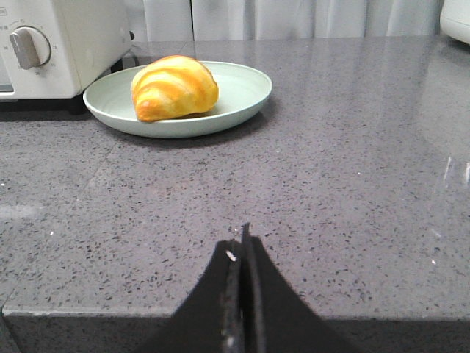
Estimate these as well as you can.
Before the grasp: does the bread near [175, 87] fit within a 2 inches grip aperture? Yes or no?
no

